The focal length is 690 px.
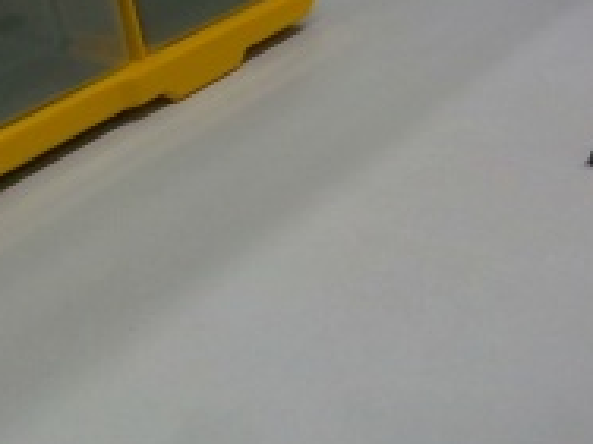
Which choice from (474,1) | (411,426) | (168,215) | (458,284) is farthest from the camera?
(474,1)

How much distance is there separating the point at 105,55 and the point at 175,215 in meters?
0.112

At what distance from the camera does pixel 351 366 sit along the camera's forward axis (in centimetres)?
19.9

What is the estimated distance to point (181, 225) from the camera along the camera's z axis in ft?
0.886

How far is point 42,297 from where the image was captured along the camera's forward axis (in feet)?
0.786

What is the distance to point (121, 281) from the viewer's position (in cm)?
24.4

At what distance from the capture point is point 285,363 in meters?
0.202

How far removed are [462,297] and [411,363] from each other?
0.111 ft

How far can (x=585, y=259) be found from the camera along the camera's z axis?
231 millimetres

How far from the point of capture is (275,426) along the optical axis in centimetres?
18.3

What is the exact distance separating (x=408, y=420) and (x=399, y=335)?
0.033 m

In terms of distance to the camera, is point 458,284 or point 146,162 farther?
point 146,162

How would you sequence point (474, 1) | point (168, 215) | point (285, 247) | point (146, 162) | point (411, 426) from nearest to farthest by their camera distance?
point (411, 426) → point (285, 247) → point (168, 215) → point (146, 162) → point (474, 1)

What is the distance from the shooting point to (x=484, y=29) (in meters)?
0.408

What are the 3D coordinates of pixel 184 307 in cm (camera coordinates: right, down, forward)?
(-3.8, 2.9, 22.8)

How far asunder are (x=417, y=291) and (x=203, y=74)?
205 mm

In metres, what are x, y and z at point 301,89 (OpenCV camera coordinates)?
(0.001, -0.068, 0.367)

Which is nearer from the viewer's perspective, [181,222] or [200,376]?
[200,376]

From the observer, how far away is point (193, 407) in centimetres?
19.1

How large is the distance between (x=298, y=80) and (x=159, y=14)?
0.080 metres

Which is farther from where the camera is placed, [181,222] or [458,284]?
[181,222]

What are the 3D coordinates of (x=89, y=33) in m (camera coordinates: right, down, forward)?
(-0.100, -0.090, 0.330)

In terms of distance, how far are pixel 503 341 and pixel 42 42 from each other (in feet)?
0.779
